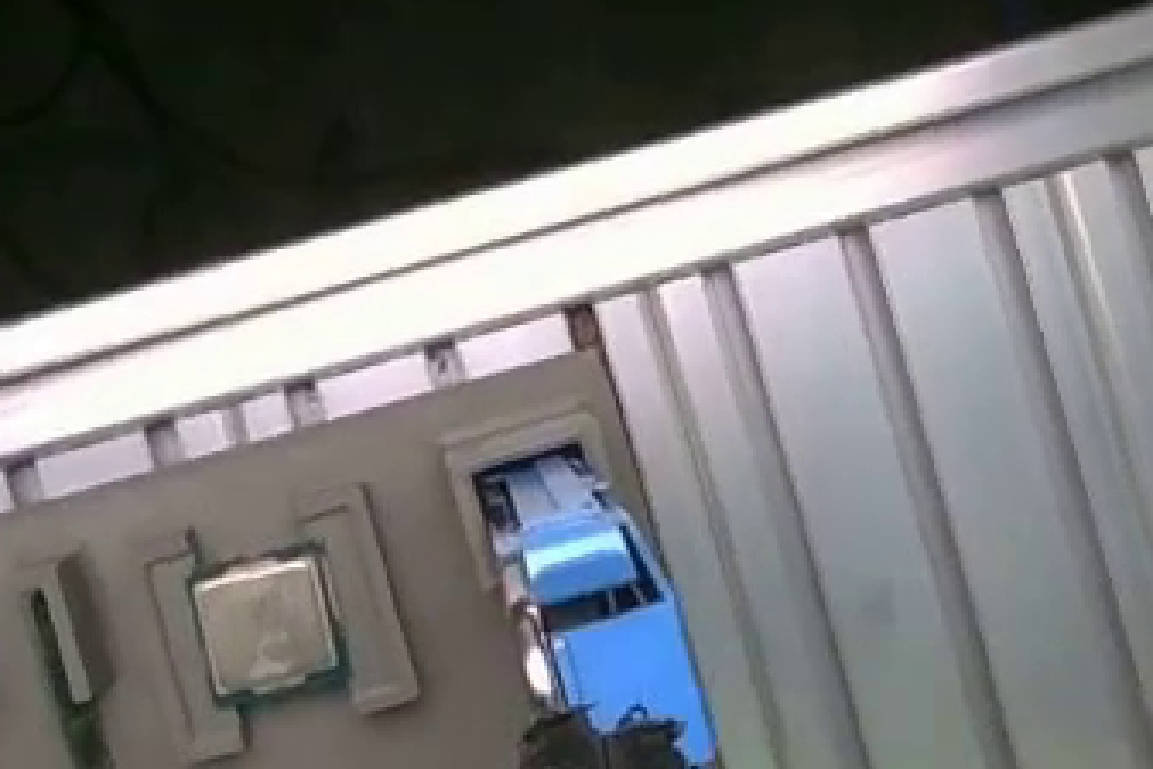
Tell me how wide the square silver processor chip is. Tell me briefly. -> Around 0.033m, I'd say.
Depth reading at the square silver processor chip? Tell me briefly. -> 0.348m or so.
